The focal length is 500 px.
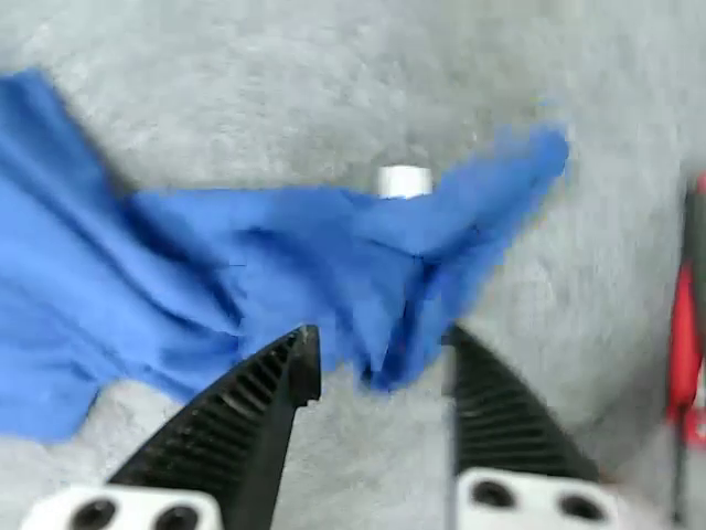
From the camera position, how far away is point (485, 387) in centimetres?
10.5

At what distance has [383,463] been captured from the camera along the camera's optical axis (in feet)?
0.955

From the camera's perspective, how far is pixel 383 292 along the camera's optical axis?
0.270 m

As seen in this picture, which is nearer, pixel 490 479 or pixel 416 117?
pixel 490 479

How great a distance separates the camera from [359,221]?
260 mm

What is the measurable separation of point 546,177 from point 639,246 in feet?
0.243

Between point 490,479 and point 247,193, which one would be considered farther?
point 247,193

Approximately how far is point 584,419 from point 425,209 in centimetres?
16.1

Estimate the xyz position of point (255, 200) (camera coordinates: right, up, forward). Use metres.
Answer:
(-0.043, 0.030, 0.260)

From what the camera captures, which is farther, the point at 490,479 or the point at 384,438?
the point at 384,438

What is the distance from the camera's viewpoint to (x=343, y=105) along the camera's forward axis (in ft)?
0.894

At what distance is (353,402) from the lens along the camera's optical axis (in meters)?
0.287

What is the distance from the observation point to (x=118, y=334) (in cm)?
26.7

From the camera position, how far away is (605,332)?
29.6 cm

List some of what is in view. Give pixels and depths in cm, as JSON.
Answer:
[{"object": "blue shirt", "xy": [167, 288], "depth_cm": 25.9}, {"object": "small white label", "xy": [402, 180], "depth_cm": 27.3}]

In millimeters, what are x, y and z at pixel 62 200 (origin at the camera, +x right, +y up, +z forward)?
(-141, 29, 258)

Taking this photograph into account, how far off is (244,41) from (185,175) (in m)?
0.077

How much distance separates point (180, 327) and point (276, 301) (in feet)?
0.172
